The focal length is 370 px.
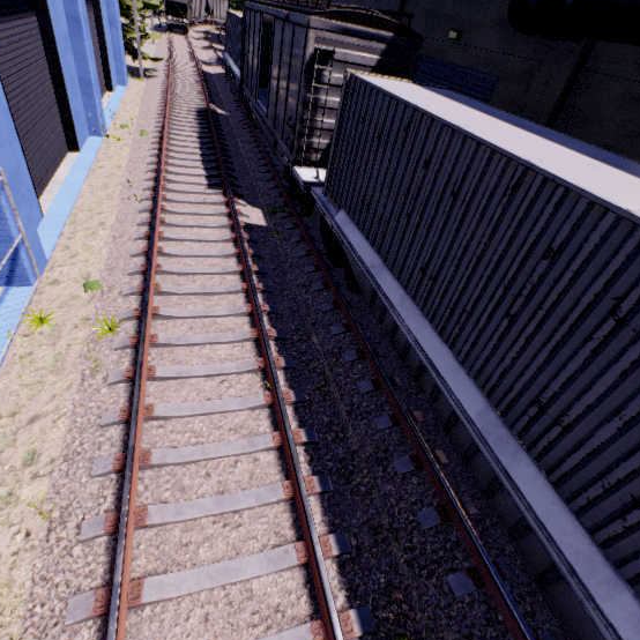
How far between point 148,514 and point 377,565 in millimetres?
2824

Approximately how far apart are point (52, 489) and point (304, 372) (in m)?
3.92

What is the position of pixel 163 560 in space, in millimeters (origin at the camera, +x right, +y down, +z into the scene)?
(-1762, 2710, 4102)

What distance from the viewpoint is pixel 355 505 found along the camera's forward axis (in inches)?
198

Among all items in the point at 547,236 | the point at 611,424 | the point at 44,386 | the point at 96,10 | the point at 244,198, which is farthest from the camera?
the point at 96,10

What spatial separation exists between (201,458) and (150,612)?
5.61 feet

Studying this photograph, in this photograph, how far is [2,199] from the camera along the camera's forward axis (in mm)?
6145

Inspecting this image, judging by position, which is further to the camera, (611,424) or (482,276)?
(482,276)

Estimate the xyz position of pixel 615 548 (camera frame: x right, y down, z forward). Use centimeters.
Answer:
(255, 197, 322)

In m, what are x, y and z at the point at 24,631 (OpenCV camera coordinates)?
(-2.88, 3.04, 3.53)

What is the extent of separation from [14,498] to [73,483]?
625 mm

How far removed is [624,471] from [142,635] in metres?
4.69

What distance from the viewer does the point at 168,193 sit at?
11.4 meters

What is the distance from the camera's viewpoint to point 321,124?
33.0 feet

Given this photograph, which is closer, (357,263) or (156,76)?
(357,263)

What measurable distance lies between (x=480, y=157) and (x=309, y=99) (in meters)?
6.84

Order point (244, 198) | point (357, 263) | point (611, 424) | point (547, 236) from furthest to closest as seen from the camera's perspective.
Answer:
point (244, 198) → point (357, 263) → point (547, 236) → point (611, 424)

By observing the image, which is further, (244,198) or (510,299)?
(244,198)

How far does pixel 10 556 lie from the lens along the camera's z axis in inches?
156

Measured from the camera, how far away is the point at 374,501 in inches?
203

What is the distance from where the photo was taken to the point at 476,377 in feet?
15.3

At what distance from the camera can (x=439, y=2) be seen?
39.7ft

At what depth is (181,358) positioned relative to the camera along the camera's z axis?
21.0 ft
